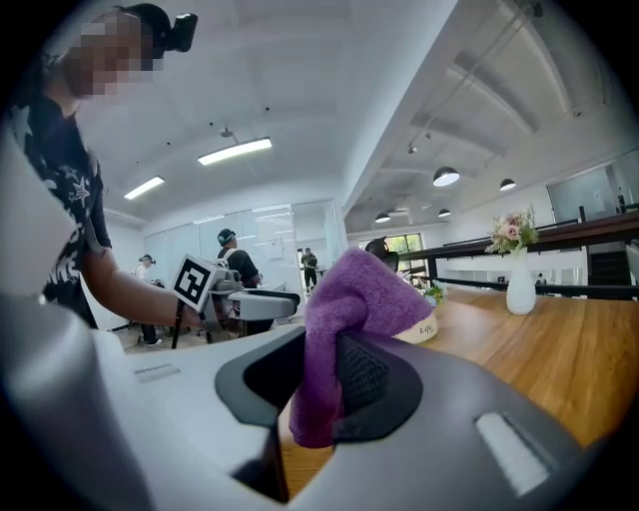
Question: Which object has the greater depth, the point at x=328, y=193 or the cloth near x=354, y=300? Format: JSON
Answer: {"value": "point at x=328, y=193"}

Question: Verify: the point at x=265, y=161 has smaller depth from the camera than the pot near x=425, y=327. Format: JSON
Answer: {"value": false}

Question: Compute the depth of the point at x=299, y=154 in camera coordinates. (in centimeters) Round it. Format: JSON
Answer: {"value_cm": 301}

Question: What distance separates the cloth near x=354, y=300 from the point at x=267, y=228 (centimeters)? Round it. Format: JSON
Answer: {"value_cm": 323}

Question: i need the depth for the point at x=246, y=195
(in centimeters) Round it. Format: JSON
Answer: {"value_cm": 308}

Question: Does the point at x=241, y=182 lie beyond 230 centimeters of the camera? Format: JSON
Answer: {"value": true}

